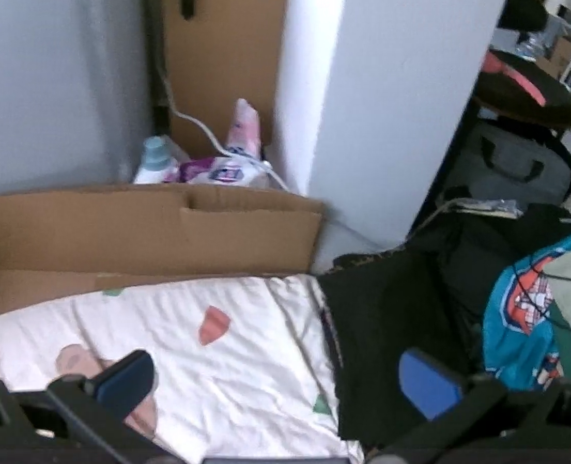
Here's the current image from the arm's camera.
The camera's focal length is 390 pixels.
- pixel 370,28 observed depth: 0.42 meters
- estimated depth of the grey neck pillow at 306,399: not visible
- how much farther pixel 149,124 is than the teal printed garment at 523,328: 0.21 meters
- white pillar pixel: 383,55
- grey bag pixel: 512,163
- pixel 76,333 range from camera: 0.60 meters
